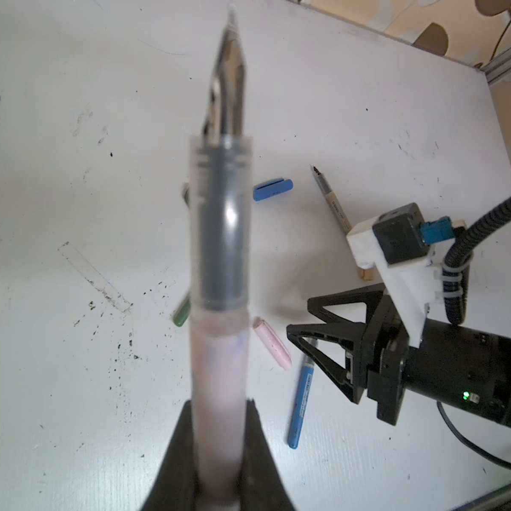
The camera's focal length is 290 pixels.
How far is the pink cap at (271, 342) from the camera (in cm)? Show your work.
Physical size ≈ 6.5 cm
Edge pixels: (255, 320), (290, 366)
Size in pixels = √((290 - 255)² + (366 - 320)²) = 58 px
Distance from the camera = focal length · physical size / size in pixels = 290 · 6.5 / 58 = 32.5 cm
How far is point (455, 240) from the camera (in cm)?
18.5
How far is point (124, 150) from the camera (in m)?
0.313
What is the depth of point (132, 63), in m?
0.338
